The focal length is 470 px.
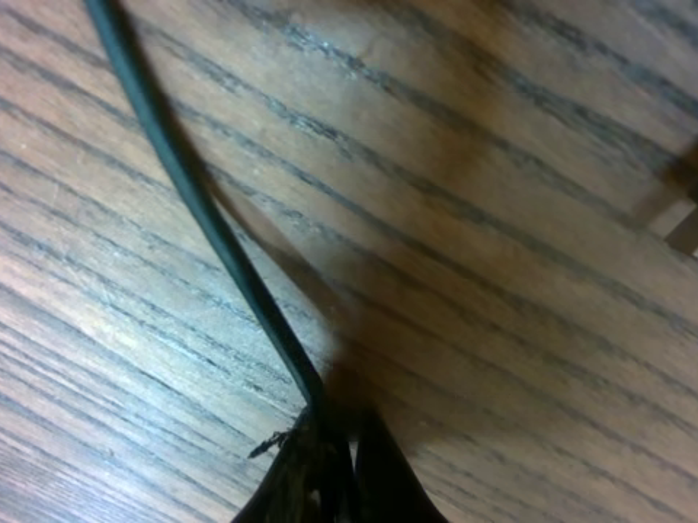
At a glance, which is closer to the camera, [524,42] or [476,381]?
[524,42]

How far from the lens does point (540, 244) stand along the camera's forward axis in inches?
2.86

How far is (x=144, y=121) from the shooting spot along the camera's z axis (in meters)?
0.071

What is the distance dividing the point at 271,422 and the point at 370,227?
4.9cm

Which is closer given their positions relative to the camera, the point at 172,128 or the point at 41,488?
the point at 172,128

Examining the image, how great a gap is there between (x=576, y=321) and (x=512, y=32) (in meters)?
0.046

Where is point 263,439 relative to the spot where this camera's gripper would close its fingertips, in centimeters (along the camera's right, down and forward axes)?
(-1.9, 0.4, 0.7)

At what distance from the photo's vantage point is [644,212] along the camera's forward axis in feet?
0.223

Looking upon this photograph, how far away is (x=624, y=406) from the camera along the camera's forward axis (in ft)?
0.276

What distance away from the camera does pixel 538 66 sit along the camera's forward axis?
6.1 cm

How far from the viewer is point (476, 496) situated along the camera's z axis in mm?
100

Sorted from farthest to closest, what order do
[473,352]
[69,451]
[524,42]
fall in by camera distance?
[69,451] → [473,352] → [524,42]

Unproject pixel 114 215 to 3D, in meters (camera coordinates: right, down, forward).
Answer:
(-0.040, -0.008, 0.081)

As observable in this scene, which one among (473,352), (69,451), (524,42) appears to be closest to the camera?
(524,42)

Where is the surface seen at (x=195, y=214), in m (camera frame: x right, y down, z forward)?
(-0.025, -0.008, 0.077)

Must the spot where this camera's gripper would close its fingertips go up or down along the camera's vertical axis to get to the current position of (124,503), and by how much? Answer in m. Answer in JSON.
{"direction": "down", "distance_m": 0.027}

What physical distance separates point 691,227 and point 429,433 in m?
0.058

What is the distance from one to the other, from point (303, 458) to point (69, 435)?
0.072 metres

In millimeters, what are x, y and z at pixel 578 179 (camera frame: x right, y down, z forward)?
(33, -12, 67)

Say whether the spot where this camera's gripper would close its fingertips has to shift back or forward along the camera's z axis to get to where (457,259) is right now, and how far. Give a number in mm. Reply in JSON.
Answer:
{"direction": "back", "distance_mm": 19}

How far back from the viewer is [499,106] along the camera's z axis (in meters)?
0.064

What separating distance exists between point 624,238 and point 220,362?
74 mm

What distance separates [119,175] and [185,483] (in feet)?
0.248

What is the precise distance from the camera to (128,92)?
69mm

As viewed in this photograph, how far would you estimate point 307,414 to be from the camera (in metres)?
0.093

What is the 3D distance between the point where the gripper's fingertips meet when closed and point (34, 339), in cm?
6.8
